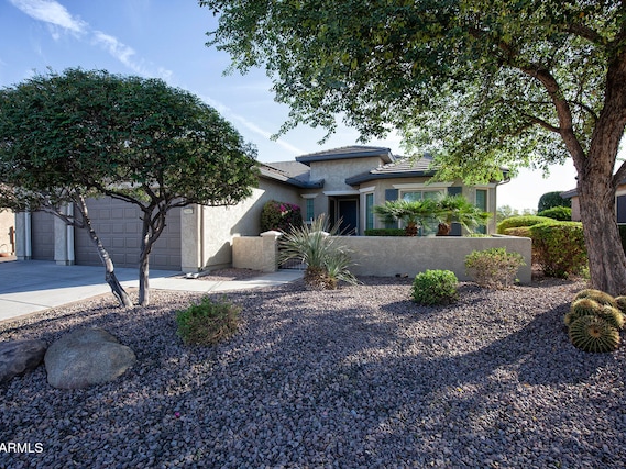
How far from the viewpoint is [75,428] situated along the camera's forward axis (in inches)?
101

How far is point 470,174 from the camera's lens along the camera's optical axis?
7.97 metres

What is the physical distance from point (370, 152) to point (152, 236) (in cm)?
1127

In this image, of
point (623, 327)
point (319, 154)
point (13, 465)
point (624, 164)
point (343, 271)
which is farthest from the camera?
point (319, 154)

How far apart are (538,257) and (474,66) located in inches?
256

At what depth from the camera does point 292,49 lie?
5.02 m

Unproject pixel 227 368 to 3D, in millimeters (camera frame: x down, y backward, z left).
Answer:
(1355, -3254, 864)

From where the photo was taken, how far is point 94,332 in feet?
12.0

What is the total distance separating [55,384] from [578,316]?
571cm

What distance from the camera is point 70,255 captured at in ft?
37.2

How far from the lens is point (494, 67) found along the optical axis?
4404 millimetres

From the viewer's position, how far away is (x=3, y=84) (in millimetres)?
4094

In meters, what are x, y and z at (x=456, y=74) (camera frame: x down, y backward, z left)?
(-2.36, -4.71, -2.10)

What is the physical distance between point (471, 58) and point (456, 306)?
3533mm

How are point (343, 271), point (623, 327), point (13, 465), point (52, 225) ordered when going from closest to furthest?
point (13, 465) < point (623, 327) < point (343, 271) < point (52, 225)

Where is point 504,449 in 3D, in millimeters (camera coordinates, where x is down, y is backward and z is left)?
(1519, -2253, -1349)

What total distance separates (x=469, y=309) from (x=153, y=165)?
4.90 meters

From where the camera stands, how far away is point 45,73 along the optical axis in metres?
4.01

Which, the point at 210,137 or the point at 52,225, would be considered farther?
the point at 52,225

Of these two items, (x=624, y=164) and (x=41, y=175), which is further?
(x=624, y=164)

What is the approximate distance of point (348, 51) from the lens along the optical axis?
420 centimetres

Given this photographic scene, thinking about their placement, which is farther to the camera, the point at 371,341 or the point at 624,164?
the point at 624,164

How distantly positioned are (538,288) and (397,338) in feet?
15.7
